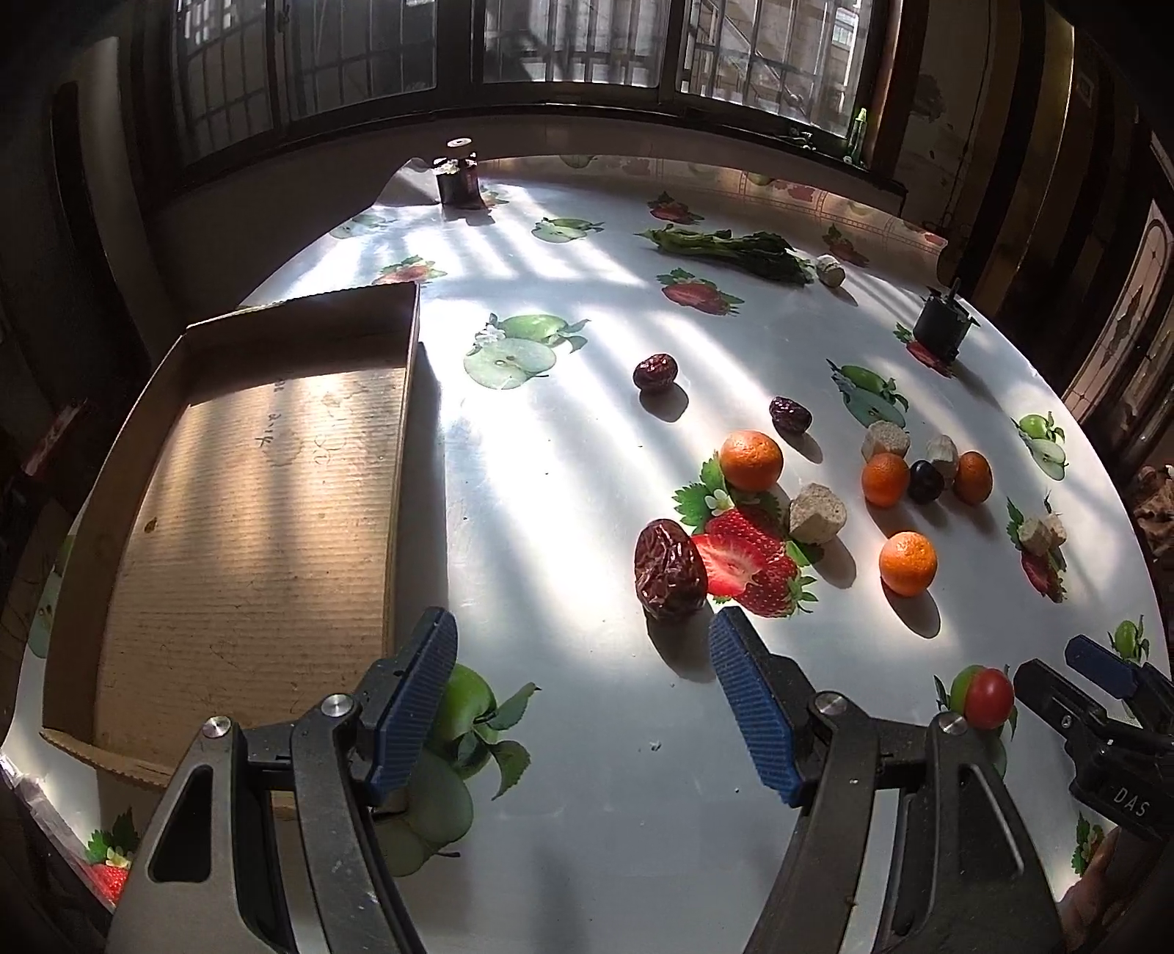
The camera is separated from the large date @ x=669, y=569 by 16.7 centimeters.
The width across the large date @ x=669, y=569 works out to 2.9 centimeters.
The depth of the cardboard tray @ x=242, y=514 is 18.8 centimeters.
